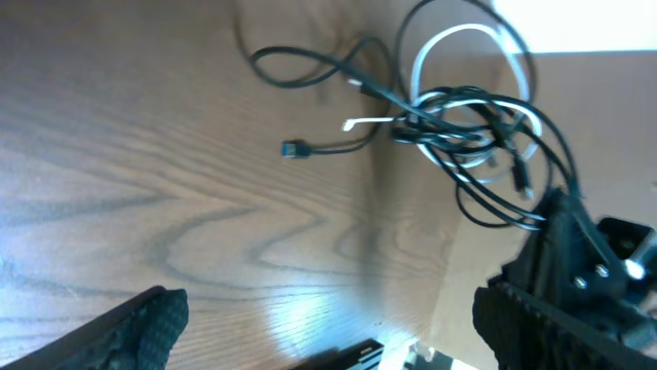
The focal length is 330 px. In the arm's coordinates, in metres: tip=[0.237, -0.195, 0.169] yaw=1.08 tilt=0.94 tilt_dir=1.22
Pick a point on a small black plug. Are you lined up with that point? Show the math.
Small black plug: pixel (295, 148)
Going straight down, the gripper lands at: (84, 178)
Offset right in the image ≈ 0.173 m
Offset up in the image ≈ -0.013 m, after correcting for the viewing angle (in raw pixels, the point is above the landing spot)
Image right, in the arm's axes = (cos(yaw), sin(yaw)) = (cos(1.08), sin(1.08)) = (0.471, 0.882)
Image up, in the arm's axes = (-sin(yaw), cos(yaw)) = (-0.882, 0.471)
Move = offset right × image right + offset up × image up = 0.173 × (0.471, 0.882) + (-0.013) × (-0.882, 0.471) = (0.093, 0.146) m
New position = tip + move = (0.237, -0.195) + (0.093, 0.146) = (0.330, -0.049) m
Length of the move = √(0.093² + 0.146²) = 0.173 m
Lined up (within 0.02 m)? 0.173 ≥ 0.02, so no
